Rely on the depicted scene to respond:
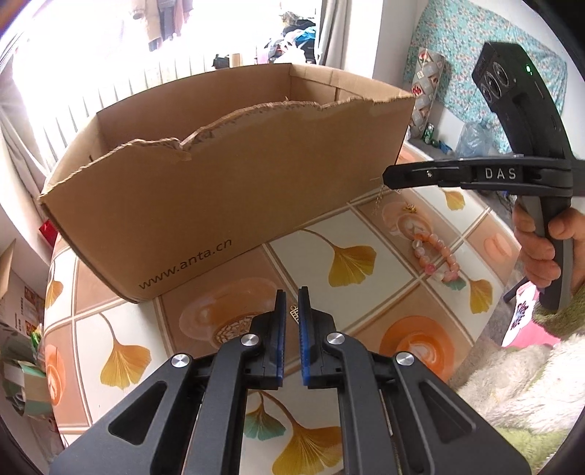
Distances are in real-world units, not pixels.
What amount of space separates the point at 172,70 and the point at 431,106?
2.102 metres

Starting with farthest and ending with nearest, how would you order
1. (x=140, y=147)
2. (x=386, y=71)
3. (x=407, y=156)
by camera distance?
(x=386, y=71) → (x=407, y=156) → (x=140, y=147)

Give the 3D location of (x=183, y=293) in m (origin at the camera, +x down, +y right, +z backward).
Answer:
(0.037, -0.074, -0.144)

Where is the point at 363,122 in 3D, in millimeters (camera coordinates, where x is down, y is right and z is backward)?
(-84, 53, -138)

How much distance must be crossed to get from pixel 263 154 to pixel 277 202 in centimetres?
4.2

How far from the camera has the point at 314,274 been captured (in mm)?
158

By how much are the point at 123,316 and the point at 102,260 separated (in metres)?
0.062

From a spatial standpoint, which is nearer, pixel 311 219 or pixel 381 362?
pixel 381 362

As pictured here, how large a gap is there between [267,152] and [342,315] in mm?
108

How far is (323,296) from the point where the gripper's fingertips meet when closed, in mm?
29

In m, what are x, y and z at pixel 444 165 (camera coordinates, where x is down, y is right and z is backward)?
(-0.053, 0.108, -0.125)

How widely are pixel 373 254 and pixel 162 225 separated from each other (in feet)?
0.488

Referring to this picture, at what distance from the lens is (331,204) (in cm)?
19.2

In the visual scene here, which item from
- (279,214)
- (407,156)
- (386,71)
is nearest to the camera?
(279,214)

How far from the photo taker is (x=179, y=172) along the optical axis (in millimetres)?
90

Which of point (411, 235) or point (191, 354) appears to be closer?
point (191, 354)

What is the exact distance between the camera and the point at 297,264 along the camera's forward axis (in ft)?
0.534

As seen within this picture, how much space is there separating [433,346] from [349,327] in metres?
0.065

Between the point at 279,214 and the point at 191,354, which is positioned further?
the point at 279,214

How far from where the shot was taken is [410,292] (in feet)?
0.488

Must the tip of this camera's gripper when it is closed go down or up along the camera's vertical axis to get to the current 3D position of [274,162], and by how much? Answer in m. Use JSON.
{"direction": "up", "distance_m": 0.079}

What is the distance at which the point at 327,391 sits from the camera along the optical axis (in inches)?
4.23

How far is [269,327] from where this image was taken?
0.089 meters

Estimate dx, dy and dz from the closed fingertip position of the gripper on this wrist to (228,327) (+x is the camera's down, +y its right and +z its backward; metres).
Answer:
(0.019, -0.038, -0.001)

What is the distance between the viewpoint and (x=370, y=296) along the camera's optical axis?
0.147 metres

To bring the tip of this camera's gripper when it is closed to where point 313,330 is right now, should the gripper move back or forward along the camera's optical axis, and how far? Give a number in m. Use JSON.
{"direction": "back", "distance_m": 0.043}

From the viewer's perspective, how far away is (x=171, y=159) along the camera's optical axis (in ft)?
0.271
